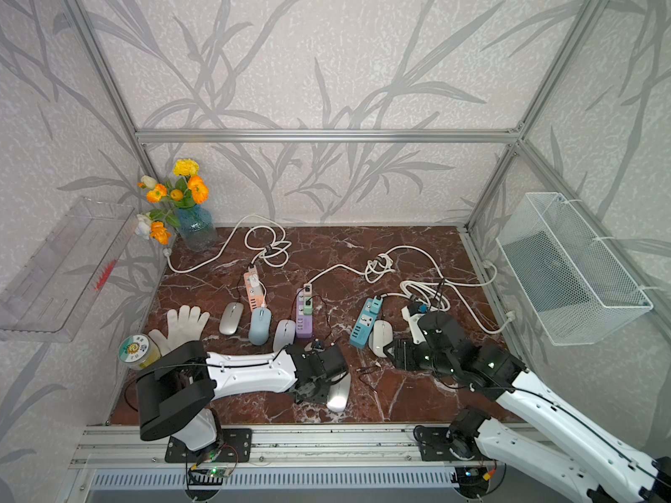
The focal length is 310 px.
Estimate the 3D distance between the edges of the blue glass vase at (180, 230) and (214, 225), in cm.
11.5
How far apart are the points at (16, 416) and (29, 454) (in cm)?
9.5
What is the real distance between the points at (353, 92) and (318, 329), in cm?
70.7
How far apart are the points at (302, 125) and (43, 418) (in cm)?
97.7
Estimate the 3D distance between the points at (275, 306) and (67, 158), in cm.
66.7
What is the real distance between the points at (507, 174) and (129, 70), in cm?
119.6
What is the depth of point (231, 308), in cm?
97.2
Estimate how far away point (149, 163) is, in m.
1.021
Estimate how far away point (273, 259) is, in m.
1.114
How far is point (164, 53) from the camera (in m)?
0.804
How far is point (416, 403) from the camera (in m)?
0.819
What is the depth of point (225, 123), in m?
0.952
